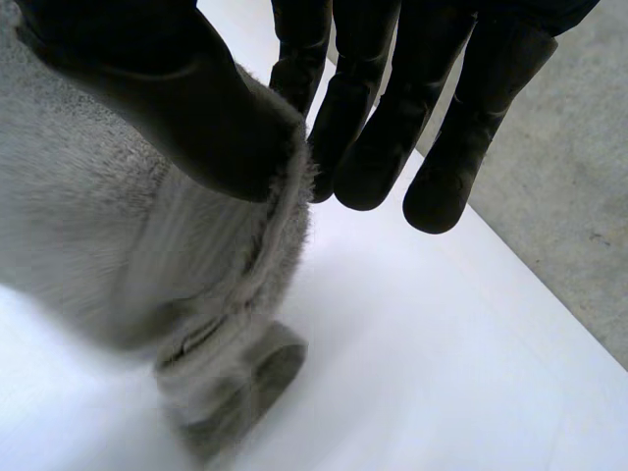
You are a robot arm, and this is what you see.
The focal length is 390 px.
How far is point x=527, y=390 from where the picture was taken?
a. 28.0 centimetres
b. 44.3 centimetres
b

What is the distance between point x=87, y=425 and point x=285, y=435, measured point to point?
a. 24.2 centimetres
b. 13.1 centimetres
b

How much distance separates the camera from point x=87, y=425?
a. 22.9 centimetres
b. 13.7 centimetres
a

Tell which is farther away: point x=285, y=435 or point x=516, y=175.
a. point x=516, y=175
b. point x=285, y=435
a

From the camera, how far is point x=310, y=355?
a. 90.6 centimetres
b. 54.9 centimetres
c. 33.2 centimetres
c

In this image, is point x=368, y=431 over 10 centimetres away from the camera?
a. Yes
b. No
a

